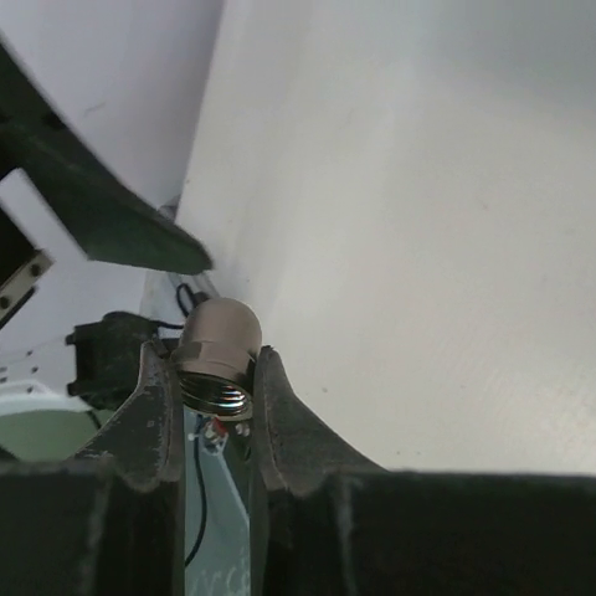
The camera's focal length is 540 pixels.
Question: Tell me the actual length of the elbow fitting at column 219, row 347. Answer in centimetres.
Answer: about 3.1 cm

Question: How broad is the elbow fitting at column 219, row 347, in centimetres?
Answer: about 2.1 cm

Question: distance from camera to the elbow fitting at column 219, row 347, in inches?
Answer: about 5.2 in

